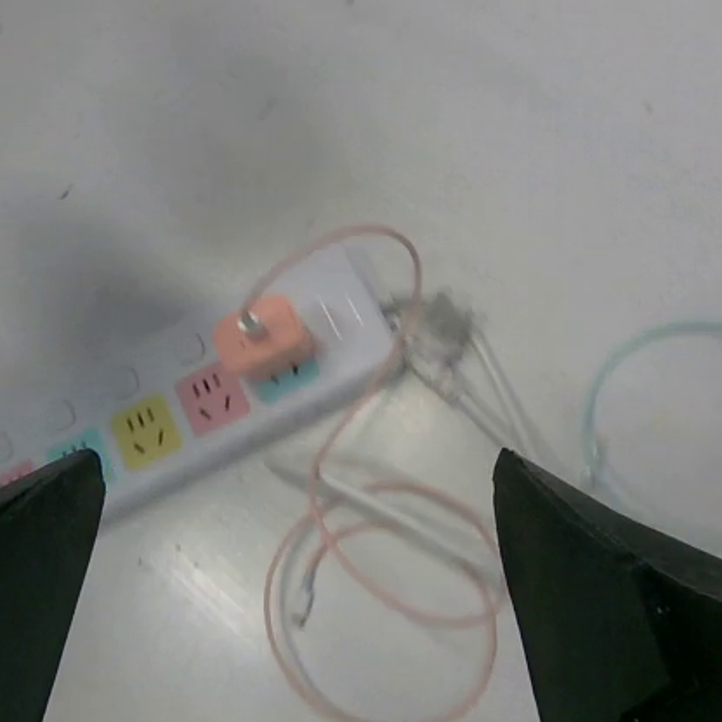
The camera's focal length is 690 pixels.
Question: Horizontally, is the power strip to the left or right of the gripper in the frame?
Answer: Left.

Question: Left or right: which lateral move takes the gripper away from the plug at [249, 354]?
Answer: Right.

